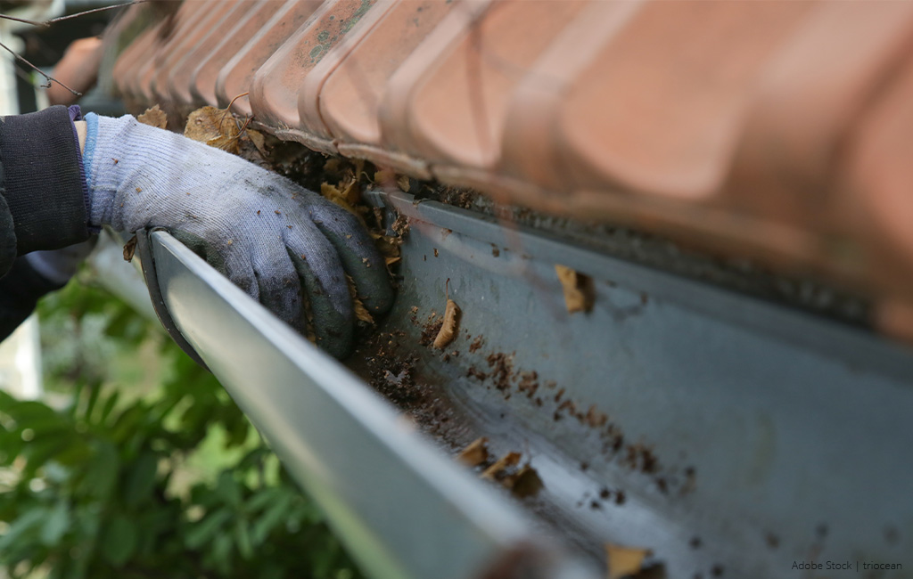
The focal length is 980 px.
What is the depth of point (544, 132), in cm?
31.9
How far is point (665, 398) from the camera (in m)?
0.358
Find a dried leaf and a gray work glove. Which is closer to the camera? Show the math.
Dried leaf: pixel (214, 128), depth ≈ 60.5 cm
Gray work glove: pixel (236, 223), depth ≈ 53.3 cm
Compare the depths: 53.3 < 60.5
Closer to the camera: gray work glove
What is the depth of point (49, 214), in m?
0.558
